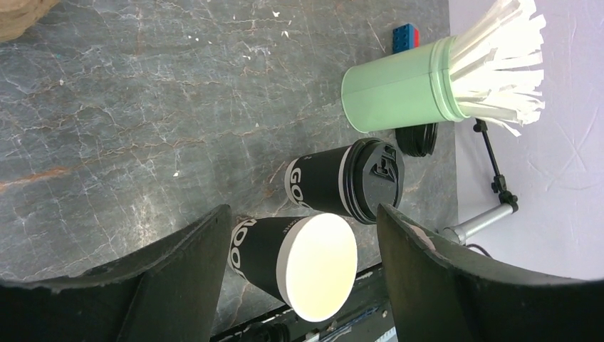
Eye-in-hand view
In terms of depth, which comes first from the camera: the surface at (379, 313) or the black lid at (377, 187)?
the black lid at (377, 187)

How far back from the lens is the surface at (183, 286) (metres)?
about 0.089 metres

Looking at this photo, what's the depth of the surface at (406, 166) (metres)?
about 0.601 metres

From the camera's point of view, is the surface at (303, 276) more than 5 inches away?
yes

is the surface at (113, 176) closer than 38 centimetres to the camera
yes

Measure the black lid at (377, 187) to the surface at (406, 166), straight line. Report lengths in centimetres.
about 32.1 centimetres

